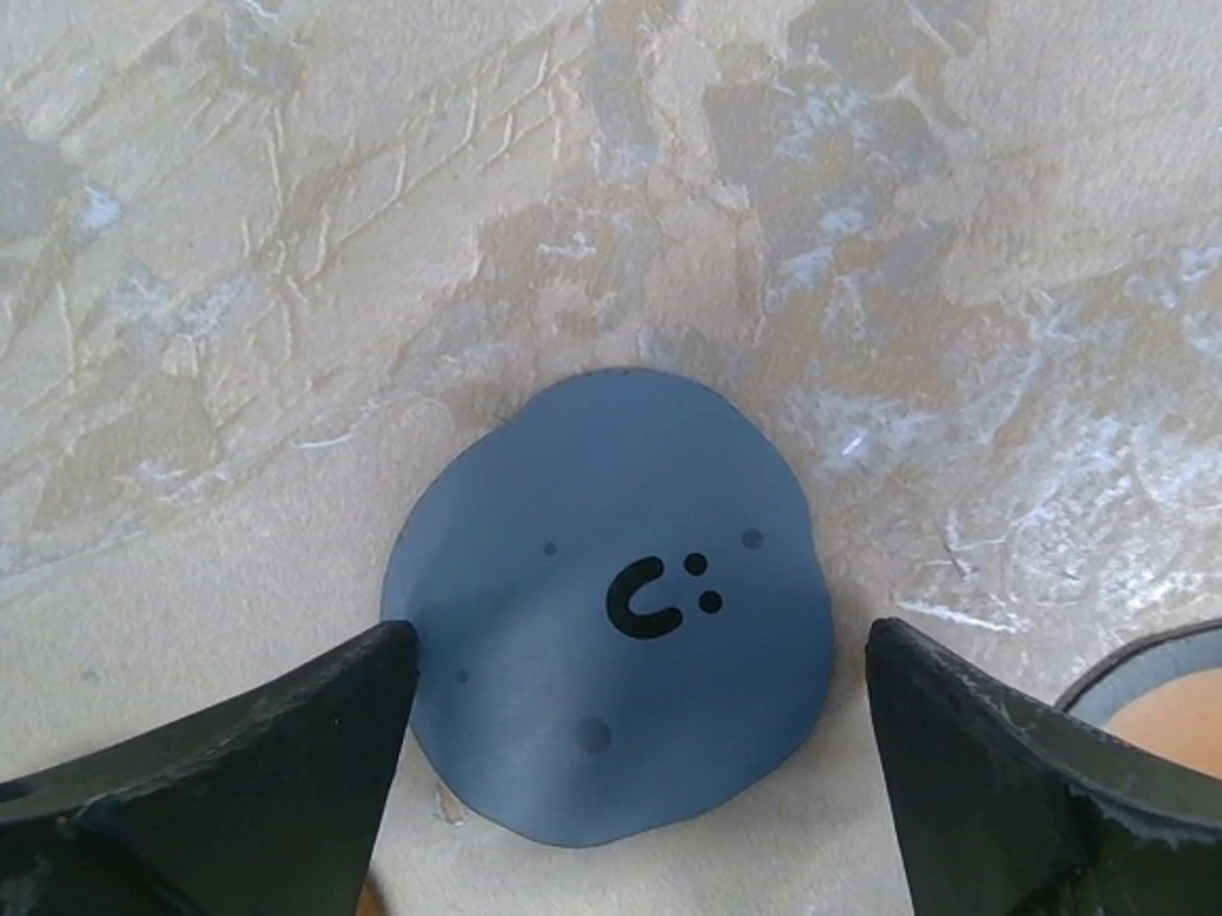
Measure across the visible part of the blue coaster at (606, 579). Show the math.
Real size ≈ 8.5 cm
Opposite edges: (549, 388), (664, 823)
Apparent size = √((664 - 549)² + (823 - 388)²) = 450 px
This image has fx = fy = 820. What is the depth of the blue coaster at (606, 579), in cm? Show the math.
Depth = focal length × real size / apparent size = 820 × 8.5 / 450 = 15.5 cm
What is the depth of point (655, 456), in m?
0.151
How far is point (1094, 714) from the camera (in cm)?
15.5
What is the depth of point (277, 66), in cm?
14.8
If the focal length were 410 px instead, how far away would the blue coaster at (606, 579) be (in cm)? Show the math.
Depth = focal length × real size / apparent size = 410 × 8.5 / 450 = 7.7 cm
